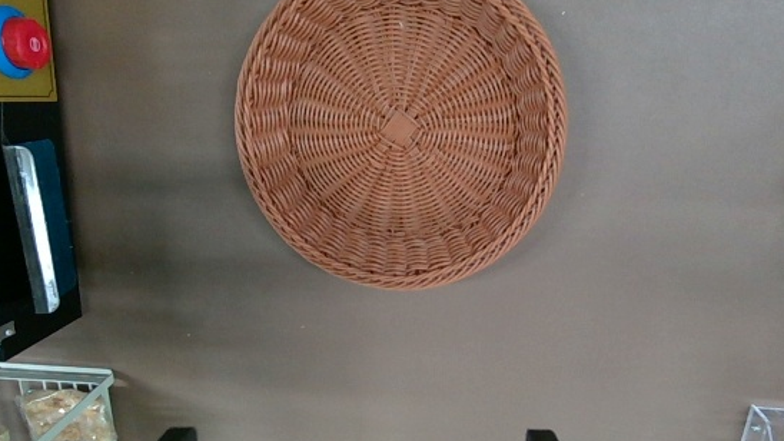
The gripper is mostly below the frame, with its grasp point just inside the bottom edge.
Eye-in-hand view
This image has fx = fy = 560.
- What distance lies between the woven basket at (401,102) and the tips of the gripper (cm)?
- The distance separating the woven basket at (401,102) from the fingertips is 41 centimeters.
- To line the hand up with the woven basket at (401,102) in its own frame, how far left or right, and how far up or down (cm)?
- The in-plane displacement from the gripper axis to the woven basket at (401,102) amounts to 1 centimeter right and 14 centimeters up.
